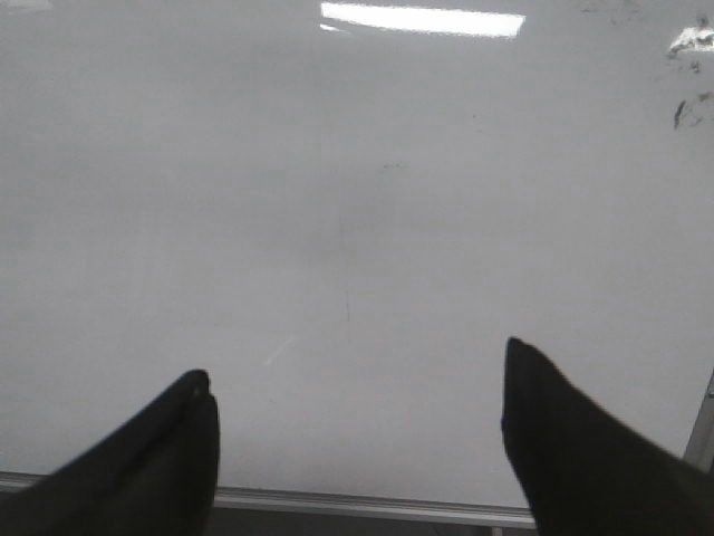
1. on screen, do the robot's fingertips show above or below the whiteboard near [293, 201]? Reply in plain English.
The robot's fingertips appear below the whiteboard near [293, 201] in the camera image.
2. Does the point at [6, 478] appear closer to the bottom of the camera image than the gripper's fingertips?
Yes.
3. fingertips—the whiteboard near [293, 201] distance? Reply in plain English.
Close to 223 millimetres.
